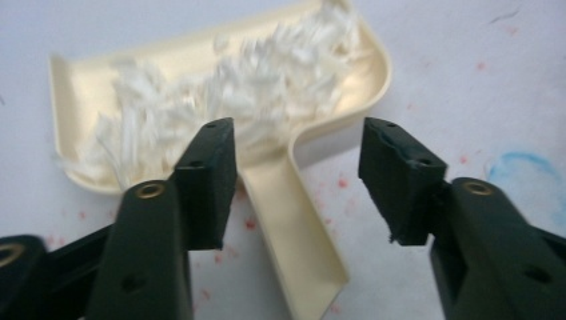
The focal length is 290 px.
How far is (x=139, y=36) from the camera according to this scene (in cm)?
18.6

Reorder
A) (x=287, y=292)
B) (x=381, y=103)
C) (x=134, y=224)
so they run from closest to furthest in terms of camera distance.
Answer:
(x=134, y=224)
(x=287, y=292)
(x=381, y=103)

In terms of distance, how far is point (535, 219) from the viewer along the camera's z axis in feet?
0.469

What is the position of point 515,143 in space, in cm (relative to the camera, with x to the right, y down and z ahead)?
(13.2, -0.9, 16.1)

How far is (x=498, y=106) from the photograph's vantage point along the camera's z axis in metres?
0.171

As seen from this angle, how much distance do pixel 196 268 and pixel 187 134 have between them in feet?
0.200

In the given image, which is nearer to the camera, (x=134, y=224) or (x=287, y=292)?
(x=134, y=224)

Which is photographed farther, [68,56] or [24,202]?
[68,56]

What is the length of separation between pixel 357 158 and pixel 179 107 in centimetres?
9.3

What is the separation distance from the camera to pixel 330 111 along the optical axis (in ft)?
0.513

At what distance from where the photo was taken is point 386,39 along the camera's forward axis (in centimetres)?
19.1

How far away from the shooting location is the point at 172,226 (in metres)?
0.062

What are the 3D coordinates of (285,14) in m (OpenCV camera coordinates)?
(0.002, -0.100, 0.197)

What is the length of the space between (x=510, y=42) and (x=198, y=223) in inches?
9.14

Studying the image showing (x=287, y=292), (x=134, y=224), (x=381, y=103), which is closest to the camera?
(x=134, y=224)

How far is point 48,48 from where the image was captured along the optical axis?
0.590 ft

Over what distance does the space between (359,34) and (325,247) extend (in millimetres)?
122

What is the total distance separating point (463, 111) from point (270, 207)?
12.7 centimetres

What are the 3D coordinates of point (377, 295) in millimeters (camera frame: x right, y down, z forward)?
(42, 60, 127)

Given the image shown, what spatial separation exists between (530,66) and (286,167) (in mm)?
174

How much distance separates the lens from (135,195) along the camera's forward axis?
0.072 meters

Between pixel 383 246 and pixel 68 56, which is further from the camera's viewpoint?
pixel 68 56

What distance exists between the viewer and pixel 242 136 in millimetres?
137
